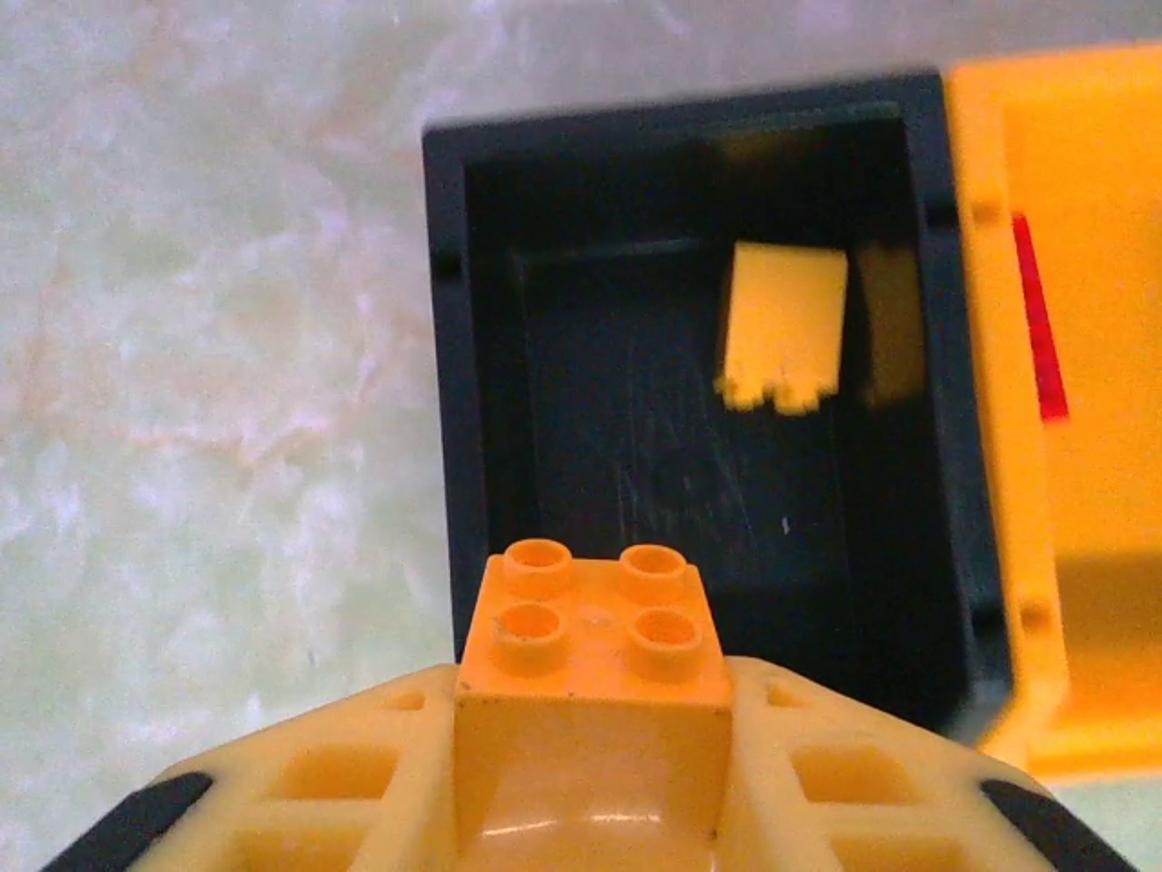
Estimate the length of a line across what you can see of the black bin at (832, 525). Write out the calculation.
Physical size: about 11.7 cm
Edge pixels: (445, 462), (973, 402)
Size in the image = sqrt((973 - 445)^2 + (462 - 402)^2) = 531 px
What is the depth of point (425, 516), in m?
0.241
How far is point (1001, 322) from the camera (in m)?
0.154
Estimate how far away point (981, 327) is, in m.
0.155
